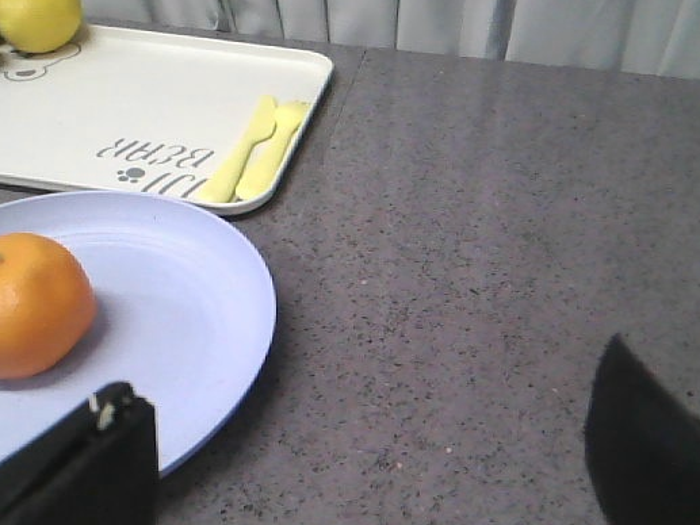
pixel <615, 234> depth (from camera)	0.46 metres
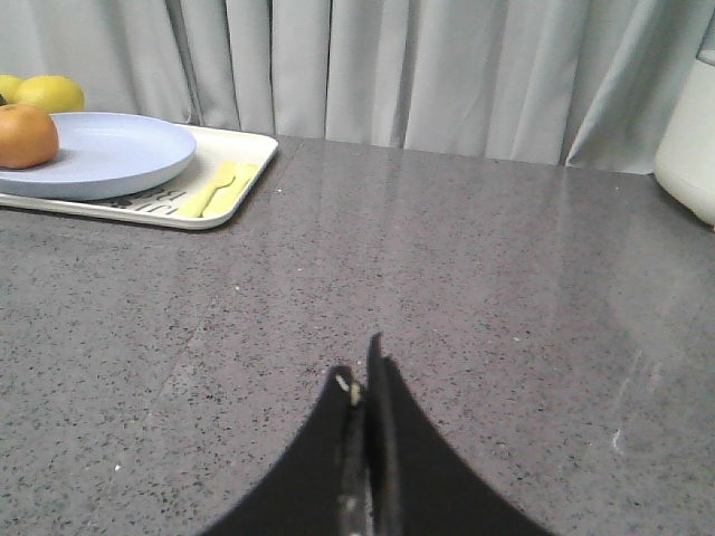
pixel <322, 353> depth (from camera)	0.37 metres
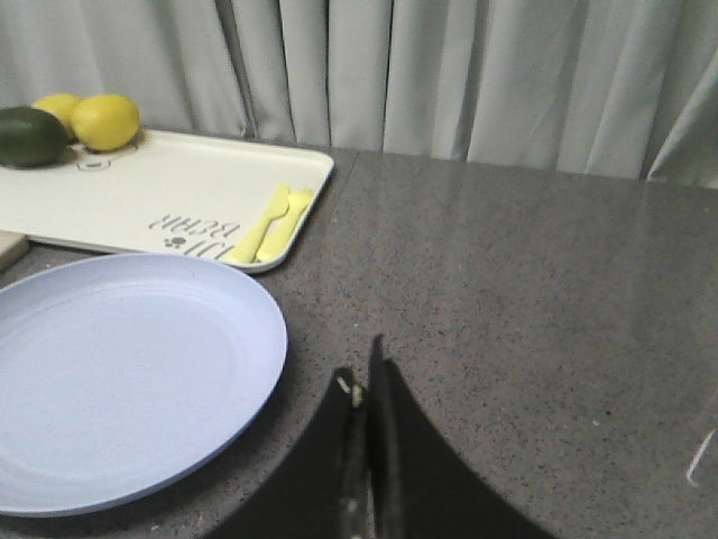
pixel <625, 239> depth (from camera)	0.58 metres
